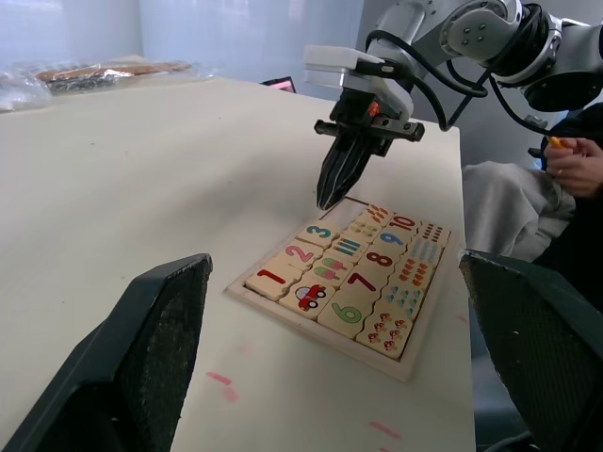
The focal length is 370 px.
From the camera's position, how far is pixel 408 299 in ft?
0.861

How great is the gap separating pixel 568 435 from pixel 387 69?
0.254m

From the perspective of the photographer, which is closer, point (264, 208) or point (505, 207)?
point (264, 208)

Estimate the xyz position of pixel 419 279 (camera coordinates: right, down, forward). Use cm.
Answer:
(9.2, 4.2, 28.5)

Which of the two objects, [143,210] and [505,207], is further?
[505,207]

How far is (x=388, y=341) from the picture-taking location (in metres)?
0.227

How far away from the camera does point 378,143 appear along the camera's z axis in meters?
0.338

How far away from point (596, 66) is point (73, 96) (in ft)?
2.223

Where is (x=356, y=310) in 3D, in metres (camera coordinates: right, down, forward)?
(0.037, 0.056, 0.245)

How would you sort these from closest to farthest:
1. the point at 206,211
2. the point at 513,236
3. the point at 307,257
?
the point at 307,257, the point at 206,211, the point at 513,236

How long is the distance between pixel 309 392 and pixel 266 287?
79 millimetres

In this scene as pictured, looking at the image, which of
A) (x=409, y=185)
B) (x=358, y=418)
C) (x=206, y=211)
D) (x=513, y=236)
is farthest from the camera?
(x=513, y=236)

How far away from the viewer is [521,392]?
7.5 cm

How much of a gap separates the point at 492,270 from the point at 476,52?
0.316m

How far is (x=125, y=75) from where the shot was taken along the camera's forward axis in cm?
66.4

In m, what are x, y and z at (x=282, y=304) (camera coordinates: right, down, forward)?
(-0.012, 0.052, 0.243)

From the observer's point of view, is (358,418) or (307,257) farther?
(307,257)

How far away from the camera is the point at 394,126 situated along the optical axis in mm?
306

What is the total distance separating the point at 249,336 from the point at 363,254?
0.403ft

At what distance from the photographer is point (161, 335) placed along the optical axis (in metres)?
0.068

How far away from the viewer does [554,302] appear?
68 mm

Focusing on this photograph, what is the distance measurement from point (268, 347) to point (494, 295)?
15.4cm

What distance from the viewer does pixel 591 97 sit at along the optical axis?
0.340 meters
